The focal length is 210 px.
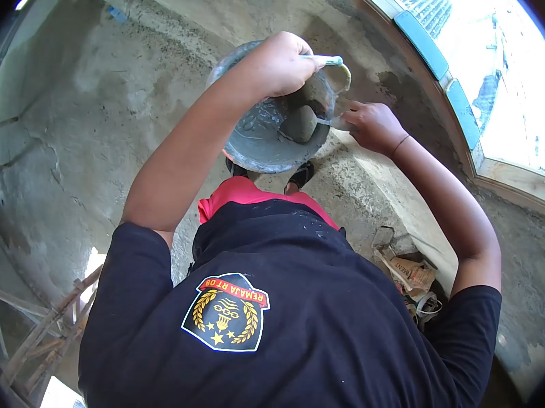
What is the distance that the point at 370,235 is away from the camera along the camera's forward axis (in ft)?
4.991

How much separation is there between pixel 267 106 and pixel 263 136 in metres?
0.096

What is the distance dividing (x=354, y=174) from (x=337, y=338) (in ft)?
4.245

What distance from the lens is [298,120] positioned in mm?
498

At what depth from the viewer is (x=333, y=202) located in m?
1.435

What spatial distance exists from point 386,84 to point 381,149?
258 mm

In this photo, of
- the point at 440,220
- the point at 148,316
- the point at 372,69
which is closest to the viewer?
the point at 148,316

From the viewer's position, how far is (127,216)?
23.5 centimetres

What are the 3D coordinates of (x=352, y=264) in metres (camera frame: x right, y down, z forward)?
(0.118, 0.089, 0.284)

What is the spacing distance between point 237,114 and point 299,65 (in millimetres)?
83

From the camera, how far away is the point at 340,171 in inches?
52.14

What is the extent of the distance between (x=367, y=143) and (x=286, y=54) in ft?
0.799

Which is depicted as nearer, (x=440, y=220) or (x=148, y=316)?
(x=148, y=316)

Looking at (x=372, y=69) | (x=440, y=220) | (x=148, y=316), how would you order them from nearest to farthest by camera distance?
(x=148, y=316)
(x=440, y=220)
(x=372, y=69)

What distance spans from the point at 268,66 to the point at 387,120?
0.254 m

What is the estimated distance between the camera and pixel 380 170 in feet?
3.409

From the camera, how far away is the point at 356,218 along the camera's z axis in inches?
57.75

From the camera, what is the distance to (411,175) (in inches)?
11.84

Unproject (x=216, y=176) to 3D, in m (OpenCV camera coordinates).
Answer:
(-0.353, -0.173, 1.294)

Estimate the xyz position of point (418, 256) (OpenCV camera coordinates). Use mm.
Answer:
(1409, 499, 1616)

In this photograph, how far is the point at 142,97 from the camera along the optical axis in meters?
1.063

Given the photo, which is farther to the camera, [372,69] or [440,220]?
[372,69]
